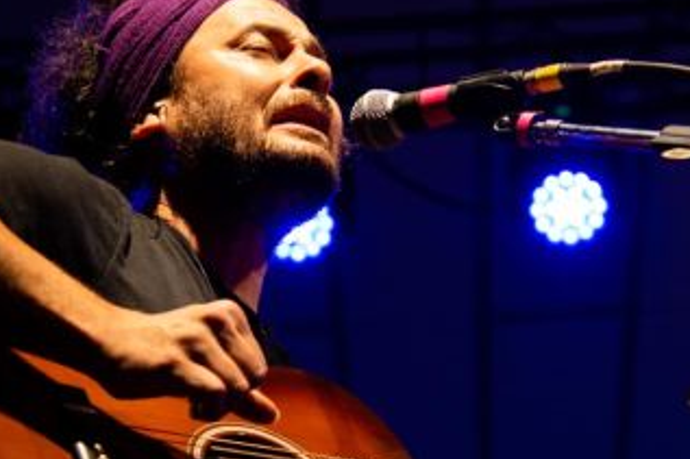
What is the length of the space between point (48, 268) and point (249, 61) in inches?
44.7

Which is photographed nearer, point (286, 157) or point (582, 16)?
point (286, 157)

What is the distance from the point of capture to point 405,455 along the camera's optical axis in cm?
299

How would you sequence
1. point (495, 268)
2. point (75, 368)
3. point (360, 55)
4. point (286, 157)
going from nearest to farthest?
point (75, 368) < point (286, 157) < point (360, 55) < point (495, 268)

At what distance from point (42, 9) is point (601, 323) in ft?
12.4

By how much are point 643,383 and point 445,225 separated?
1.73 metres

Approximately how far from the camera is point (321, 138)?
10.9ft

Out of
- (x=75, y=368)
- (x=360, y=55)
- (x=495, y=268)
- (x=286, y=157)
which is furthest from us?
(x=495, y=268)

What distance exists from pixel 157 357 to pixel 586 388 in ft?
25.6

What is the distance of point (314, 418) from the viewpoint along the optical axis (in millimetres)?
2868

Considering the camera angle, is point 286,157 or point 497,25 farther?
point 497,25

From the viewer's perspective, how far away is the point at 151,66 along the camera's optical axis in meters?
3.56

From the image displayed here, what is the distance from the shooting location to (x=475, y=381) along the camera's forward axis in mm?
9820

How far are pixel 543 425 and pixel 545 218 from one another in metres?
2.36

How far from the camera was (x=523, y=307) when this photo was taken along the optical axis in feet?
31.2

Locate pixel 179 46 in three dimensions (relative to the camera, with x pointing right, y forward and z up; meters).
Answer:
(-0.36, 3.56, 0.40)

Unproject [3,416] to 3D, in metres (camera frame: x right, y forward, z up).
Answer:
(-0.50, 2.30, -0.27)

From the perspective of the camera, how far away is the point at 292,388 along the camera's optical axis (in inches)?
115

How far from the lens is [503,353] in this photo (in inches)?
382

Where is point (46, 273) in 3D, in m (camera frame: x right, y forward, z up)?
(-0.44, 2.38, -0.06)

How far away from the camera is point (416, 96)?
2988 mm

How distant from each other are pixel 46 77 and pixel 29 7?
13.8 ft

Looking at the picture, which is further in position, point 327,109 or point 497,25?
point 497,25
